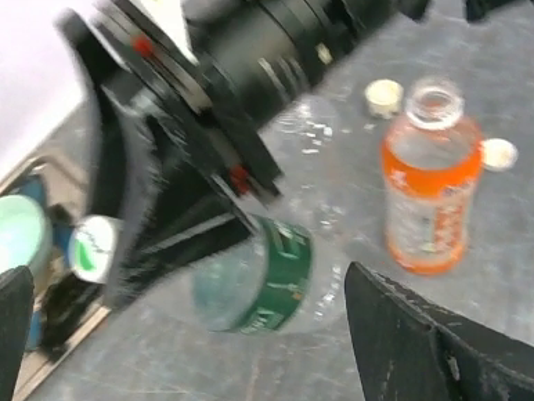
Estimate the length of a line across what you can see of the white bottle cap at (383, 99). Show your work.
Real span ≈ 4.1 cm
Endpoints: (383, 79), (383, 118)
Apparent span = 118 − 79 = 39 px
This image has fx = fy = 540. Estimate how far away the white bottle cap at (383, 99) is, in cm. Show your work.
Depth = focal length × real span ÷ apparent span = 540 × 4.1 ÷ 39 = 56.8 cm
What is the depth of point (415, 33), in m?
0.61
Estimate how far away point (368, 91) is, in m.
0.57
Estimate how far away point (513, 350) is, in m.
0.09
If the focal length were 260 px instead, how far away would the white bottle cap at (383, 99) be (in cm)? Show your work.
Depth = focal length × real span ÷ apparent span = 260 × 4.1 ÷ 39 = 27.3 cm
